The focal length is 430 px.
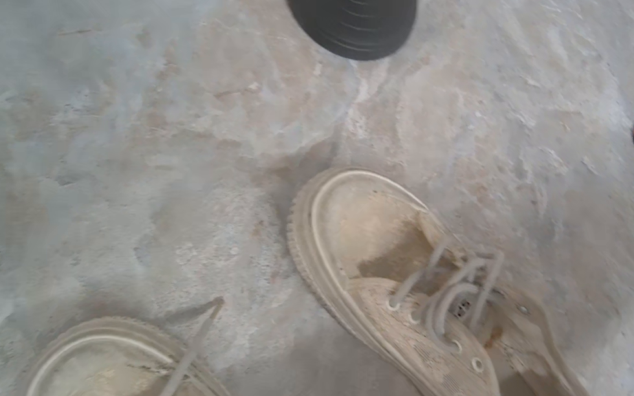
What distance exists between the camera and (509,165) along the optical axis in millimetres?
363

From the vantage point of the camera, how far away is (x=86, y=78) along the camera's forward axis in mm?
315

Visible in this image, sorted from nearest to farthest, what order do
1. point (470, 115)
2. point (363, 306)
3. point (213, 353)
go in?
1. point (363, 306)
2. point (213, 353)
3. point (470, 115)

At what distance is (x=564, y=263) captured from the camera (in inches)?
13.40

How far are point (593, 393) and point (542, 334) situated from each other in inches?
4.37

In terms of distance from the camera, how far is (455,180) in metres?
0.348

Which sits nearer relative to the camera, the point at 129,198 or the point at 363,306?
the point at 363,306

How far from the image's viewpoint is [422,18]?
39.6 centimetres

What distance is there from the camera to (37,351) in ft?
0.864

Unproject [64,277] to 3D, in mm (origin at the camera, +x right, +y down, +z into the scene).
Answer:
(-147, 46, 278)

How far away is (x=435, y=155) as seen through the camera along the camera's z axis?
35.3 cm

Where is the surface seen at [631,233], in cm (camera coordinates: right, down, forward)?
(29.2, 3.0, 36.4)

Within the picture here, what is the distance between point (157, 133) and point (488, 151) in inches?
10.06

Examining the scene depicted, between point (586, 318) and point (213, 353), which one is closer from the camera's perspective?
point (213, 353)

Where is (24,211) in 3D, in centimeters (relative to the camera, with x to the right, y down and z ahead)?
(-16.7, 1.0, 28.2)

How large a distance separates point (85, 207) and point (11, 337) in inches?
3.09

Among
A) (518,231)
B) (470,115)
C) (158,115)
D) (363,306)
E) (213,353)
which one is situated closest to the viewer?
(363,306)

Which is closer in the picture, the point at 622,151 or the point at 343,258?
the point at 343,258

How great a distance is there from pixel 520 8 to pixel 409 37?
0.133 metres

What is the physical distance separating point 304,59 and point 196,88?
0.085 metres

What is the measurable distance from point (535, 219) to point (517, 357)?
0.126 meters

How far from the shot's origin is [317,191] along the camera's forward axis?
277 millimetres

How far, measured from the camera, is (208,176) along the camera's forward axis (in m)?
0.314
